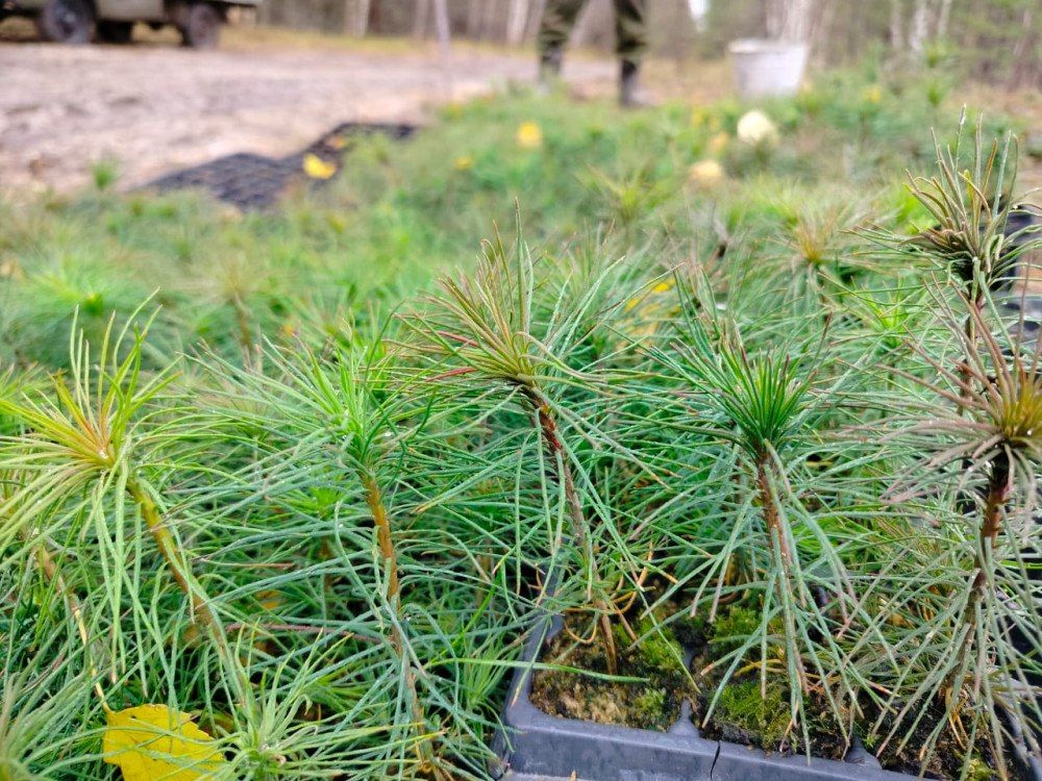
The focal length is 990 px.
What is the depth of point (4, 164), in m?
2.32
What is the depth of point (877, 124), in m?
1.99
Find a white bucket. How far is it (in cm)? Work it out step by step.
Pixel: (767, 67)
Opposite edges: (734, 66), (805, 67)
Size in the image = √((805 − 734)² + (67 − 66)²) = 71 px
Real size ≈ 27.0 cm
Depth = focal length × real size ÷ size in the image = 990 × 27.0 ÷ 71 = 376.5 cm
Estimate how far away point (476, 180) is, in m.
2.16
